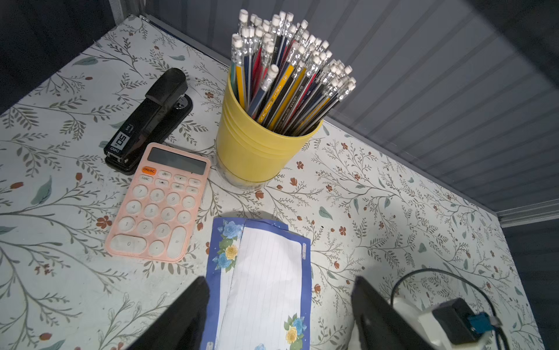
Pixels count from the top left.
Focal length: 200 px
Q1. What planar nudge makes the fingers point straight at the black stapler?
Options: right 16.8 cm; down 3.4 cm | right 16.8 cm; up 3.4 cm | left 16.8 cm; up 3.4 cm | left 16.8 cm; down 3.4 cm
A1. left 16.8 cm; up 3.4 cm

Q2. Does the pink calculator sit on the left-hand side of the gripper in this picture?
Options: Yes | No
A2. Yes

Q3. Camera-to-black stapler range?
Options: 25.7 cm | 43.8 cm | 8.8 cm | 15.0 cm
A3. 25.7 cm

